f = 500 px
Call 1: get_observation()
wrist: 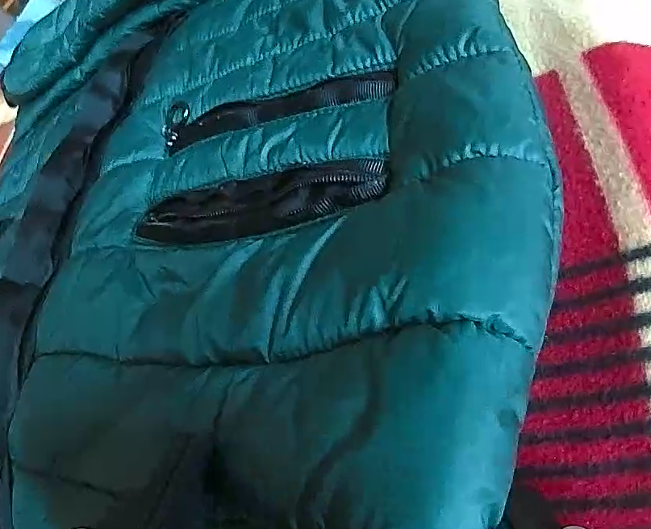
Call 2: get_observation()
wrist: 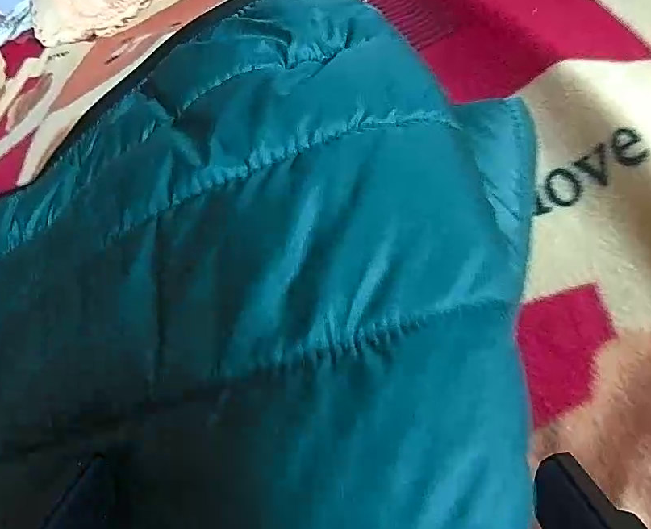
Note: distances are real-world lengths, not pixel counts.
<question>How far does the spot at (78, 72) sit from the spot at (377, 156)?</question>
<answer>0.726 meters.</answer>
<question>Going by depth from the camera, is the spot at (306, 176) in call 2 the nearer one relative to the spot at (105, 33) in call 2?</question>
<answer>Yes.</answer>
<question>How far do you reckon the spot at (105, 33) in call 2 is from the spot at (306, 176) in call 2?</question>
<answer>0.923 meters.</answer>
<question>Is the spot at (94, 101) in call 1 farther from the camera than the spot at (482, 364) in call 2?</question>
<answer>Yes.</answer>
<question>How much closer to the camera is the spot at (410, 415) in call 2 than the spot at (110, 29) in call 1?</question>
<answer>0.246 meters.</answer>
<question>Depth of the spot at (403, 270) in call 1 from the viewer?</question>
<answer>0.109 meters.</answer>
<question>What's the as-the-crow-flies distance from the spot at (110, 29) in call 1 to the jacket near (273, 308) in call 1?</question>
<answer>0.319 meters.</answer>
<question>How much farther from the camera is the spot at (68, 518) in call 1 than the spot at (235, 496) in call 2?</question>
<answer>0.056 meters.</answer>
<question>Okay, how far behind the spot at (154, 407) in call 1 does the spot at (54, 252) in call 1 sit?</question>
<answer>0.092 meters.</answer>
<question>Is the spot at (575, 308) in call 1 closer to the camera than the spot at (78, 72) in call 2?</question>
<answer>Yes.</answer>
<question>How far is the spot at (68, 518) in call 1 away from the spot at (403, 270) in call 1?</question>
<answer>0.140 meters.</answer>
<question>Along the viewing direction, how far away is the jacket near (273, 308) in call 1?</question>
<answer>0.128 meters.</answer>
